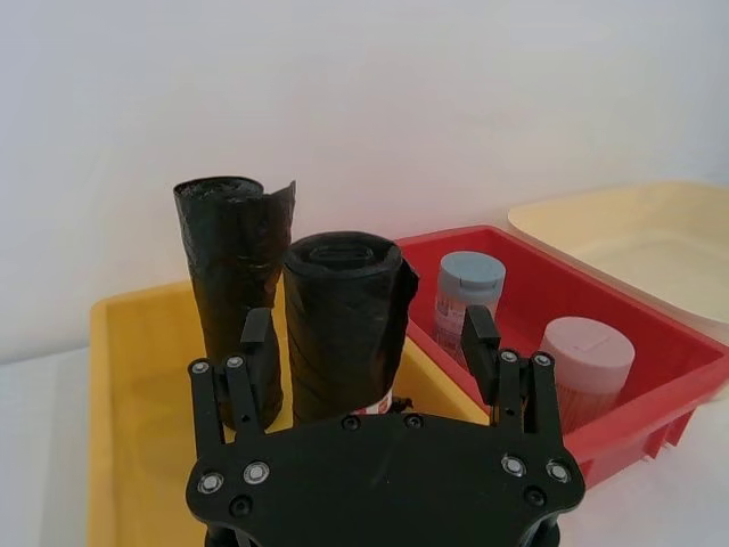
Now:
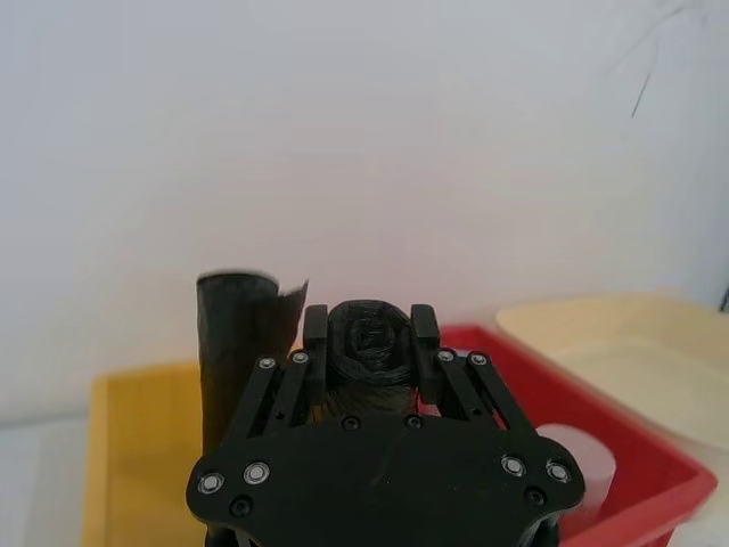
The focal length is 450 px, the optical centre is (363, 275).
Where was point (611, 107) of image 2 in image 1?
out of view
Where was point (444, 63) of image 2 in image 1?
out of view
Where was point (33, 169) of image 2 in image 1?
out of view
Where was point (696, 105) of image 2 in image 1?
out of view
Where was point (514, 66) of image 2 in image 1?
out of view
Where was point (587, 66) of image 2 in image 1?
out of view
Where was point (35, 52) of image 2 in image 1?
out of view
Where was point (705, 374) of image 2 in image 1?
out of view
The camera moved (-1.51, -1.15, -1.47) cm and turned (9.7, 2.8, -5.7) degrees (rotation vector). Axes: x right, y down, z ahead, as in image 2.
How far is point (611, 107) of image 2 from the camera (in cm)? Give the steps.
Match in image 1: out of view, so can't triangulate
Estimated depth ≈ 53.2 cm
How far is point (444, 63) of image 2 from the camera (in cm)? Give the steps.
Match in image 1: out of view, so can't triangulate
Estimated depth ≈ 40.4 cm
